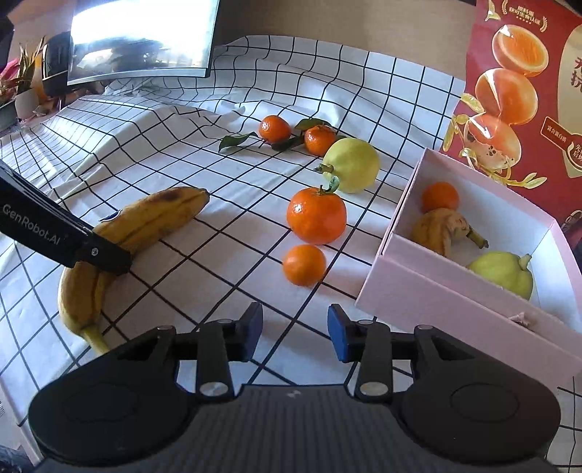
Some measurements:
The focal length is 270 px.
Which is at less depth: the point at 355,353 or the point at 495,246?

the point at 355,353

Measure the point at 122,232 to the point at 495,246, straight line.

36.0 centimetres

Which one is closer up, the point at 473,193 or the point at 163,207?

the point at 163,207

depth check: the point at 347,182 vs the point at 122,232, which is farther

the point at 347,182

Tell me how far into the scene the point at 351,245 sits, measured from the camera.

23.1 centimetres

